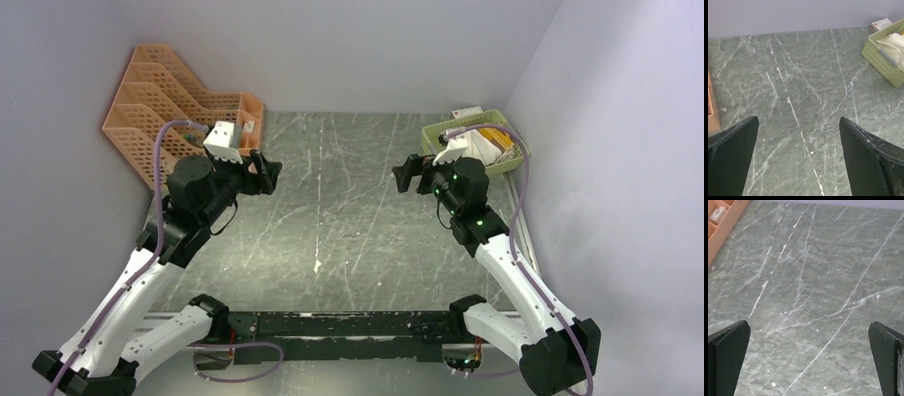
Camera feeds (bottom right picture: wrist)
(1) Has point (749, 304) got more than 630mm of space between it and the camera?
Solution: no
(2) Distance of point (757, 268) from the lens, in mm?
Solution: 528mm
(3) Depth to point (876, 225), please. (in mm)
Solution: 495mm
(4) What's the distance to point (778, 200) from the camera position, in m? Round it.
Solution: 0.64m
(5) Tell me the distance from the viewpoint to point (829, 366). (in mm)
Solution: 371mm
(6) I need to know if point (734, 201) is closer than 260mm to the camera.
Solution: no
